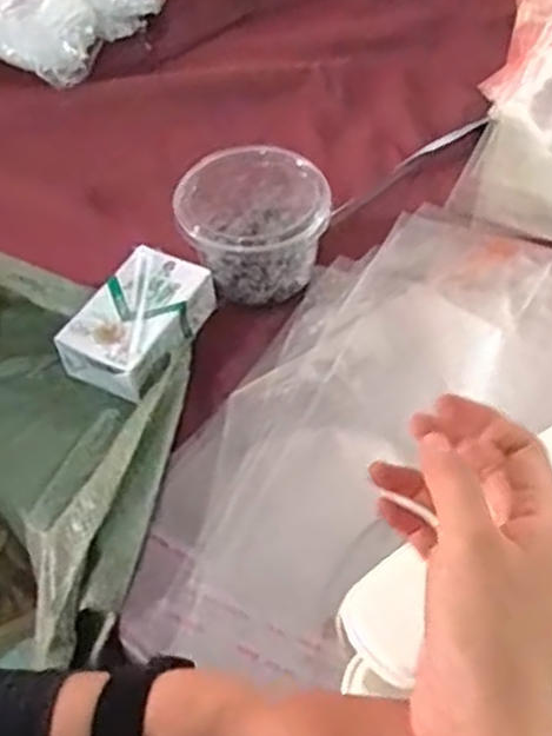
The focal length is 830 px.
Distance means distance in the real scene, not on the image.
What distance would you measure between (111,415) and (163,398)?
0.039 m

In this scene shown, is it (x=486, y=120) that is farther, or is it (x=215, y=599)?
(x=486, y=120)

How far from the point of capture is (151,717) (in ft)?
1.127

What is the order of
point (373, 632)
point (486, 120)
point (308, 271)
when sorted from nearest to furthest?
point (373, 632), point (308, 271), point (486, 120)

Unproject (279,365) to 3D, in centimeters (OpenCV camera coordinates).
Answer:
(0.5, -0.2, 60.9)

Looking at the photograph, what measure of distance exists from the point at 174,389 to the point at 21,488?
120mm

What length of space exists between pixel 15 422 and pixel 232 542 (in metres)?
0.183

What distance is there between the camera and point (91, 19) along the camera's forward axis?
826 millimetres

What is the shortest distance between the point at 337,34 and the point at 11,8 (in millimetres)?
316

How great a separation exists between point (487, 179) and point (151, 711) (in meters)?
0.542

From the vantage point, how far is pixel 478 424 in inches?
13.31

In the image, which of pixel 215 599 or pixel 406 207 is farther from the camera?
pixel 406 207

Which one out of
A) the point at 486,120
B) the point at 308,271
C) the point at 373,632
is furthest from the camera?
the point at 486,120

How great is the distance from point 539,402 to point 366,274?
173mm

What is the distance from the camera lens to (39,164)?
2.574ft

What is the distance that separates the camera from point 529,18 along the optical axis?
2.799 feet

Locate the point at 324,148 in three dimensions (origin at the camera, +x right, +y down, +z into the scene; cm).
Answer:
(4.8, -20.6, 77.7)

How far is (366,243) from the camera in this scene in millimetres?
691

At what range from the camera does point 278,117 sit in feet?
2.570

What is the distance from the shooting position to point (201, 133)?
774 mm

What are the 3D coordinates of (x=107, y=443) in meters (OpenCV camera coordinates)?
(-0.111, 0.051, 0.580)

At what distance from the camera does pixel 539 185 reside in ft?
2.343
